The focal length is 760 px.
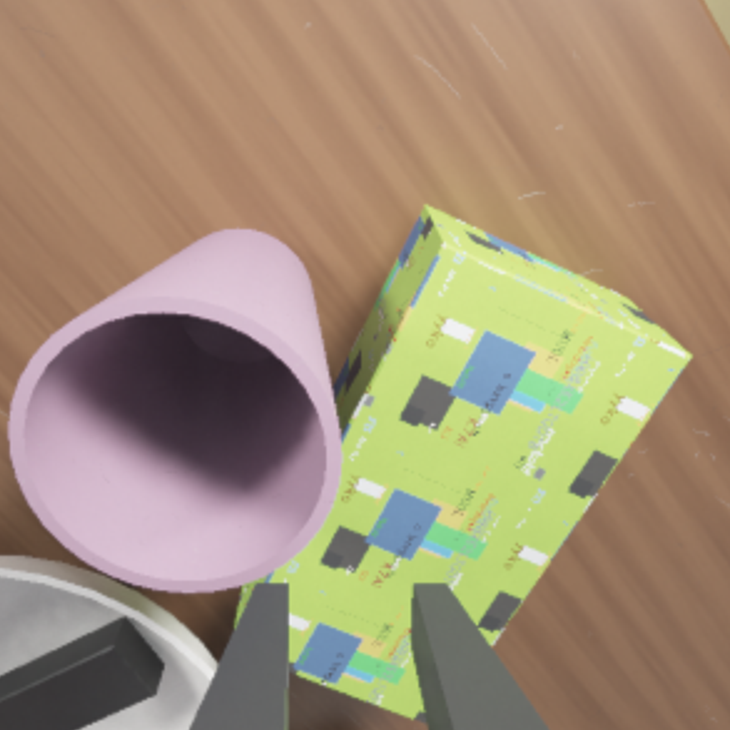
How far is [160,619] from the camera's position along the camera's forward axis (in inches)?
9.40

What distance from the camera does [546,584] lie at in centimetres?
28.3

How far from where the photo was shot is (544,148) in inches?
8.78

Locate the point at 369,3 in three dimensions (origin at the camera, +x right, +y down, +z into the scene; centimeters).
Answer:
(0.1, -9.9, 20.6)

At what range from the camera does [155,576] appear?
0.158m

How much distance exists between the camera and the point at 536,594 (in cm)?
28.5

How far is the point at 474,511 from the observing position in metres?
0.212

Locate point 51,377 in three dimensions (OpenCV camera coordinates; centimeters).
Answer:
(-6.3, 0.3, 14.8)

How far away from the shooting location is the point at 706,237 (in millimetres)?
235

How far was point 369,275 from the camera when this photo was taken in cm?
23.6
